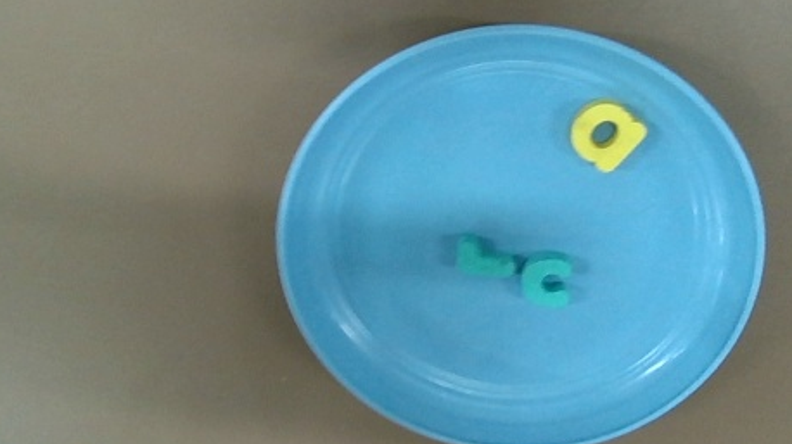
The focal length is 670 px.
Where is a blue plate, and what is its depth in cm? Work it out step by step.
Pixel: (443, 145)
Edge pixels: (277, 239), (763, 239)
Size in pixels = 763 - 277 = 486 px
Real size ≈ 19.4 cm
Depth = focal length * real size / size in pixels = 670 * 19.4 / 486 = 26.7 cm
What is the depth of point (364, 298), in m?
0.307
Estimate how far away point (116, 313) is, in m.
0.342
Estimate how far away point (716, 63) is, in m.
0.257
